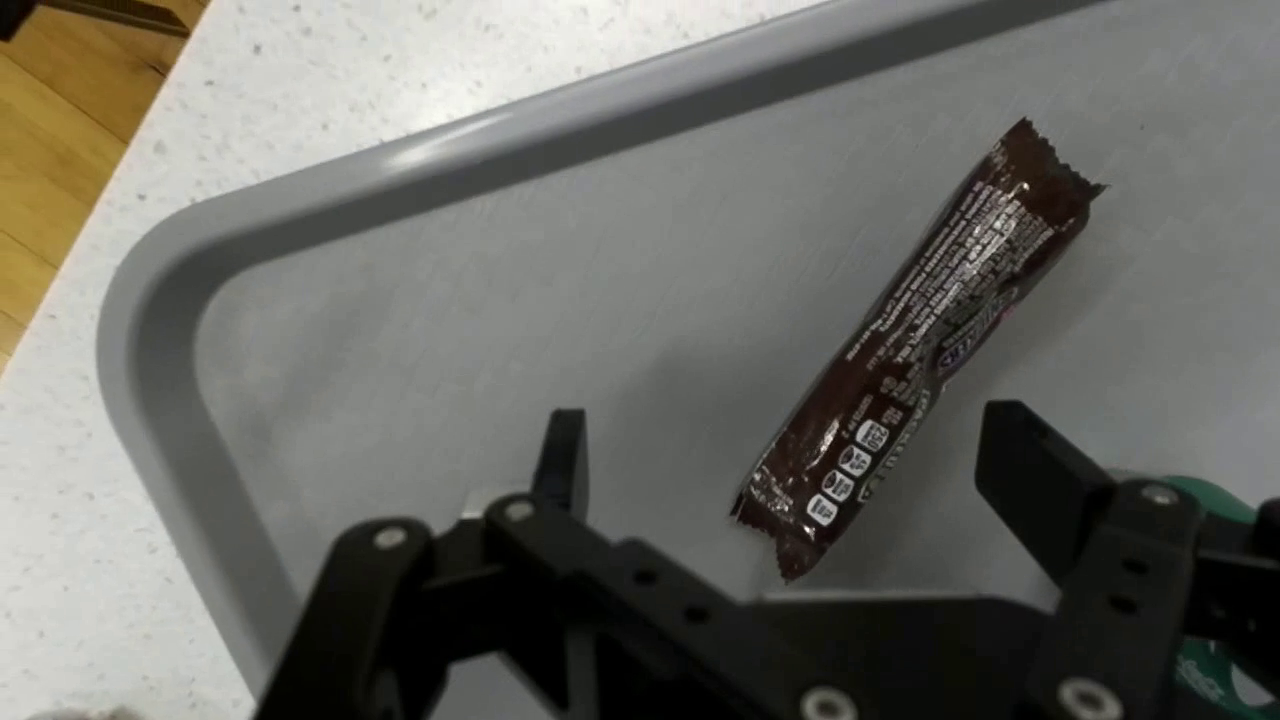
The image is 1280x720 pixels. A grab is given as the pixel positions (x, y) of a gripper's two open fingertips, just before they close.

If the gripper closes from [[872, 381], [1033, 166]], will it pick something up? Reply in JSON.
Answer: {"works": false, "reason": "too_narrow"}

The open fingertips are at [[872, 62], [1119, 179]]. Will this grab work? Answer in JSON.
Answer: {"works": false, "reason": "off_balance"}

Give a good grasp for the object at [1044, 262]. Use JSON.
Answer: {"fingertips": [[815, 308], [955, 398]]}

